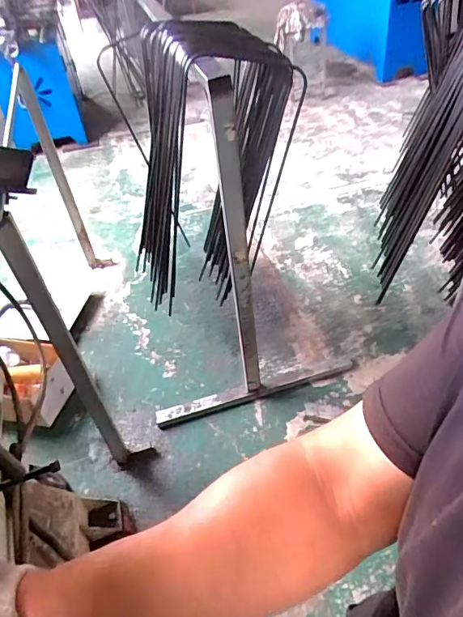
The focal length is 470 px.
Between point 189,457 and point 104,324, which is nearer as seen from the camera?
point 189,457

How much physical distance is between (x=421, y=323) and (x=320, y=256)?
2.369 ft

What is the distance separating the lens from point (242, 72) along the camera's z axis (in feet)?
4.10

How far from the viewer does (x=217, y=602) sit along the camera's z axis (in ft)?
1.11

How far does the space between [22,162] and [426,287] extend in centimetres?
186.2

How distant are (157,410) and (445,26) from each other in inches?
67.10

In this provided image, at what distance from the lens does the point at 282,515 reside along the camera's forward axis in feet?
1.16

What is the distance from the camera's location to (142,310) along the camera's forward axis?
94.77 inches

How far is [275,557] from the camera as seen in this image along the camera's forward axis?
1.125 feet

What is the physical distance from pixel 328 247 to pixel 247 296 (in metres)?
1.23

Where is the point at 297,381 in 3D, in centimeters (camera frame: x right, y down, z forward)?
(26.9, 29.8, 189.5)

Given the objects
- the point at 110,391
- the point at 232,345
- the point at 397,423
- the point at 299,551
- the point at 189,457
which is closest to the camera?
the point at 397,423

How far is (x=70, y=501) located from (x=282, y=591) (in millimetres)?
1231

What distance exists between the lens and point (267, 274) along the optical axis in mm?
2483

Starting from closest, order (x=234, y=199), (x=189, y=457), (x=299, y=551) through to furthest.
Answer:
(x=299, y=551), (x=234, y=199), (x=189, y=457)

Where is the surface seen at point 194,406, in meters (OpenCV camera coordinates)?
(-0.146, 0.390, 1.846)

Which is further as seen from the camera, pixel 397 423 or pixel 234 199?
pixel 234 199

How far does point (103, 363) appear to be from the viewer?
6.639ft

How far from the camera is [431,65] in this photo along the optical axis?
1.61m

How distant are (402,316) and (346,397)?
54.9cm

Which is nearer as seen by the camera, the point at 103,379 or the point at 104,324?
the point at 103,379

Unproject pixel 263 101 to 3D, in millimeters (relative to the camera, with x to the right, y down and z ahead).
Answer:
(94, -605, 1362)

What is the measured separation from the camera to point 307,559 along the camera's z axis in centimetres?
34.7
